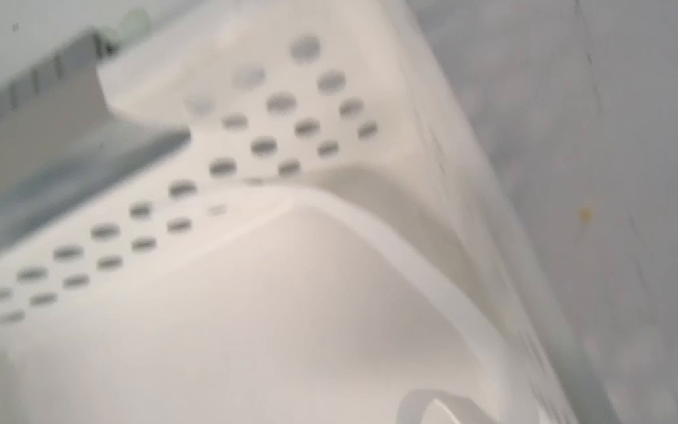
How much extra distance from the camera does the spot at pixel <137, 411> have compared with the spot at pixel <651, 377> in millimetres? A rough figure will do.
59
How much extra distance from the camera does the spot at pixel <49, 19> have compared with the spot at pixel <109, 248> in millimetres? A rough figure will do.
76
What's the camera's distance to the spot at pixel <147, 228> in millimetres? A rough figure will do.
166
